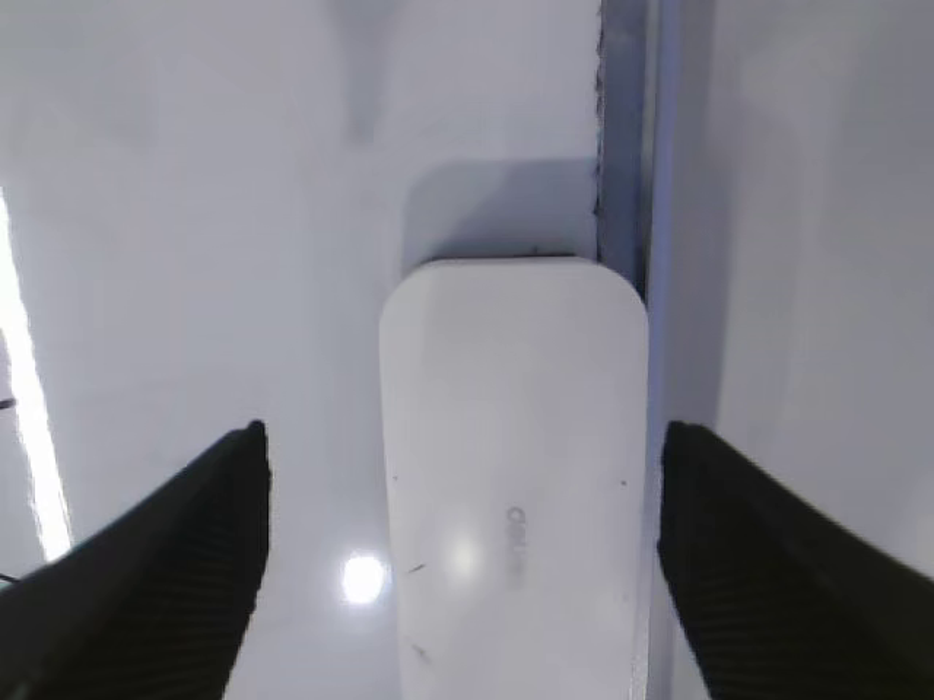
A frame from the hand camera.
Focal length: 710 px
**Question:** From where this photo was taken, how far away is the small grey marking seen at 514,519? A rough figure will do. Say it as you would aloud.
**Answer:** seven inches

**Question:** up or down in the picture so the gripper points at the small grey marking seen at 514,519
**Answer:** down

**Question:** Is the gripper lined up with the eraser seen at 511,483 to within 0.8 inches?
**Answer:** nope

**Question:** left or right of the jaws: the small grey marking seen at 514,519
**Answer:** right

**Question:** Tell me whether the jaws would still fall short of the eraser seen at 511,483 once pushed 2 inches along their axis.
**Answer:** nope

